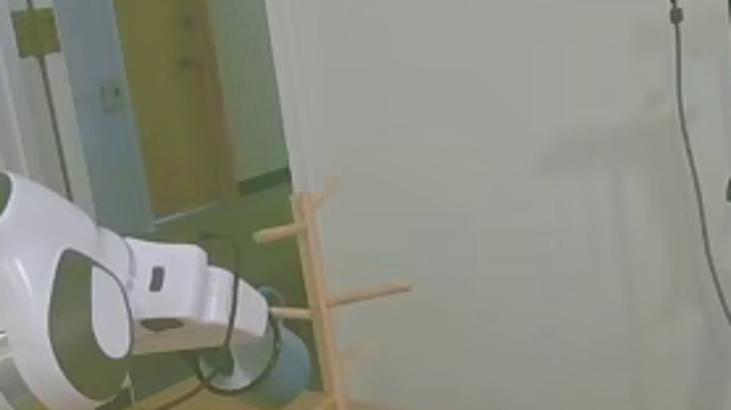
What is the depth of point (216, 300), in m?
0.819
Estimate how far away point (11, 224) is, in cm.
69.5
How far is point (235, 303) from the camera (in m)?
0.830
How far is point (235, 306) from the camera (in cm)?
82.9
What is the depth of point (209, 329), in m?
0.856
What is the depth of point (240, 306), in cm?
83.4
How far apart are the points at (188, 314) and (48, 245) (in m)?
0.124
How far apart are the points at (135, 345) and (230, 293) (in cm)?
12.7
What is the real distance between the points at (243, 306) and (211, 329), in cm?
3.9
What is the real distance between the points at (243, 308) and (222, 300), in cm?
2.2
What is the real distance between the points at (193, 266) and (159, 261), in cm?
2.9
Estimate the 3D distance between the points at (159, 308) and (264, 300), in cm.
10.1
